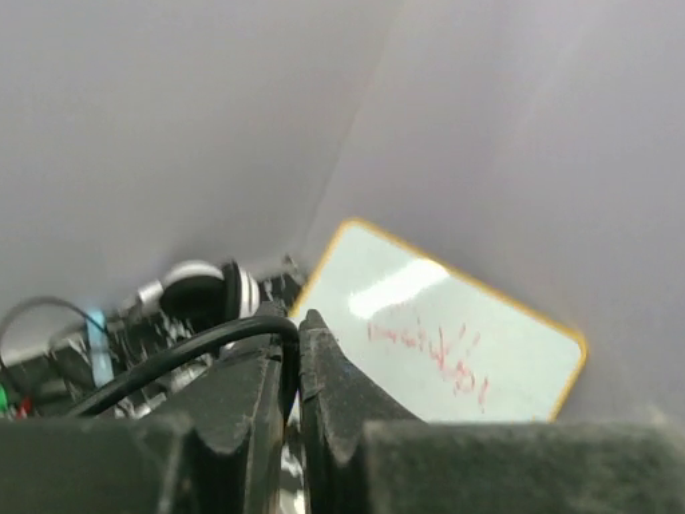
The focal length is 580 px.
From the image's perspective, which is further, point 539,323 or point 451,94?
point 451,94

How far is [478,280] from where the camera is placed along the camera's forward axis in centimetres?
84.0

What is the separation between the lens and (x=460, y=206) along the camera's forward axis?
830mm

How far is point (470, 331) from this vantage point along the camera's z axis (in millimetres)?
755

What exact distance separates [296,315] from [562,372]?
34.3 cm

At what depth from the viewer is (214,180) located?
0.792 m

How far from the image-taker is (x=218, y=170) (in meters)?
0.787

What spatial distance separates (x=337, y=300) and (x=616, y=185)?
1.184 ft

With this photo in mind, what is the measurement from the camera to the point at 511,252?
0.796m

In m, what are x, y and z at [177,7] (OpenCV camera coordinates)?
(-0.171, -0.259, 0.582)

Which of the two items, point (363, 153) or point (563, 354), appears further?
point (363, 153)

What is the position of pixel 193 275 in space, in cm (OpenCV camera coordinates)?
(-21.1, 2.5, 80.4)

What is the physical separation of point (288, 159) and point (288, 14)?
240 mm

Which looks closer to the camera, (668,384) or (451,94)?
(668,384)

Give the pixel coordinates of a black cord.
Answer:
(185, 350)

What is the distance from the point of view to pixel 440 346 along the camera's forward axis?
0.756 metres

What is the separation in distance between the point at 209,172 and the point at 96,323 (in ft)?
0.841

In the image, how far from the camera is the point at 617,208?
2.278 feet
